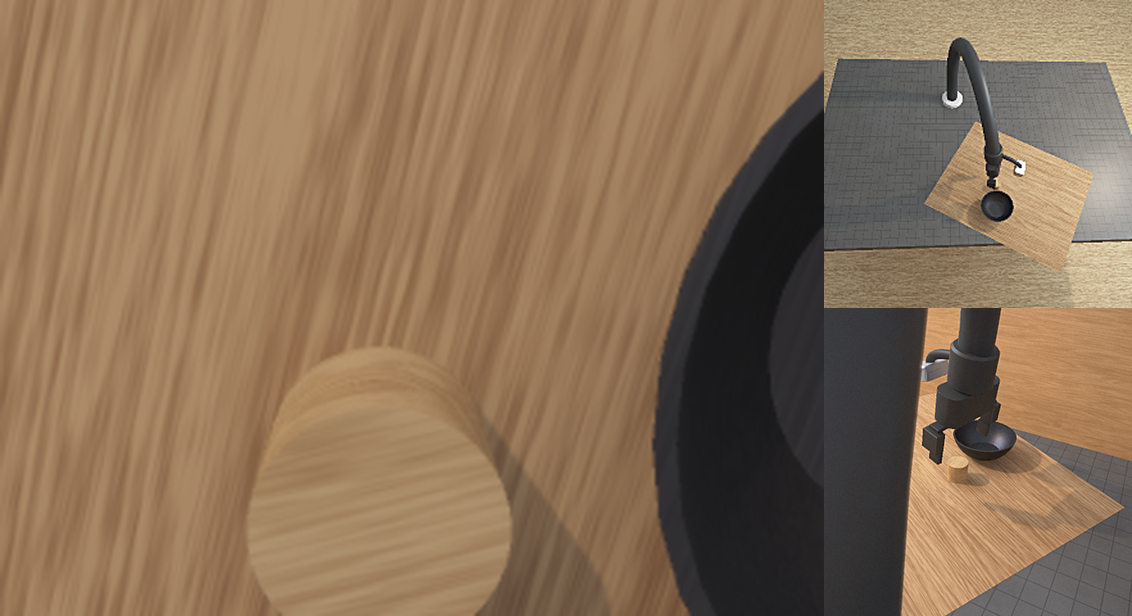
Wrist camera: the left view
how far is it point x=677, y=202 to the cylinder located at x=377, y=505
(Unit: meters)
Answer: ~0.068 m
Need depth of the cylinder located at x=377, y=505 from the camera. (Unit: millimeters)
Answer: Around 137 mm.
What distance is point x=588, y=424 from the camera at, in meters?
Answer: It's roughly 0.170 m from the lens.
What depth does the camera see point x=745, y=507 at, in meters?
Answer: I'd say 0.157 m.
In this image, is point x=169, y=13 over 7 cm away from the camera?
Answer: yes
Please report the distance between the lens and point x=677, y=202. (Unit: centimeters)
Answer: Its depth is about 16.3 cm.
